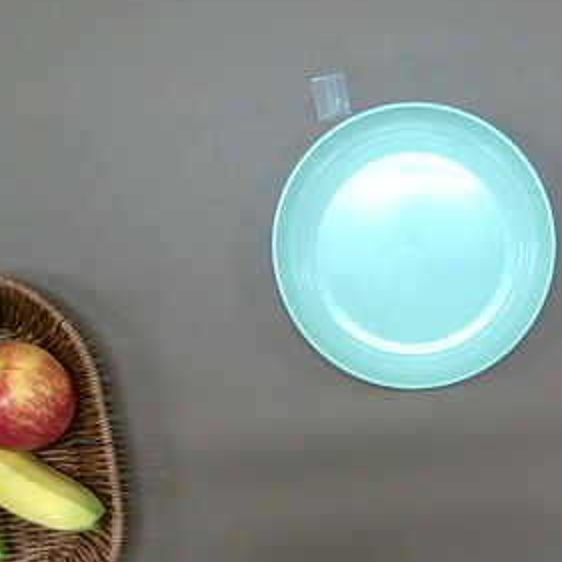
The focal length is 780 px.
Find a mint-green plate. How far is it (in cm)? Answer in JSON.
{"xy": [415, 225], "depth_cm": 56.0}
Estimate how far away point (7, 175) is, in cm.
56.1
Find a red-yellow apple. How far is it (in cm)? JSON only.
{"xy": [15, 395], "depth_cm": 52.4}
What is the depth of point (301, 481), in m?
0.593
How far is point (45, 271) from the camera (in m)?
0.572
